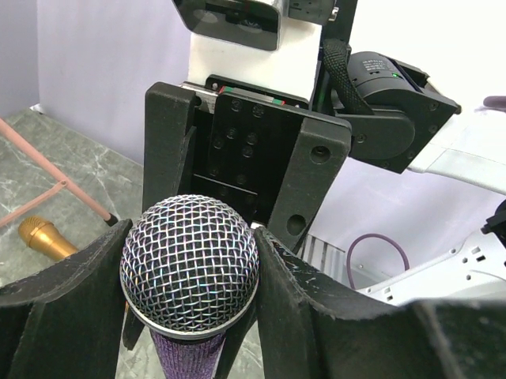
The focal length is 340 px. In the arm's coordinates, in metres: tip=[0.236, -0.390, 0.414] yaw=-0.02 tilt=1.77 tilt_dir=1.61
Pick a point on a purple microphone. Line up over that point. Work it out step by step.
Purple microphone: pixel (190, 257)
Where the gripper would land: below the image
Offset right in the image ≈ -0.007 m
Offset up in the image ≈ -0.037 m, after correcting for the viewing angle (in raw pixels, the point is above the landing spot)
Image right, in the arm's axes = (cos(yaw), sin(yaw)) = (cos(-0.02), sin(-0.02)) = (1.000, -0.020)
Image up, in the arm's axes = (-sin(yaw), cos(yaw)) = (0.020, 1.000)
Move = offset right × image right + offset up × image up = -0.007 × (1.000, -0.020) + (-0.037) × (0.020, 1.000) = (-0.008, -0.037) m
Goal = tip + move = (0.236, -0.390) + (-0.008, -0.037) = (0.228, -0.427) m
Length of the move = √((-0.008)² + (-0.037)²) = 0.038 m
Lined up before the move (within 0.02 m)? 0.038 ≥ 0.02, so no
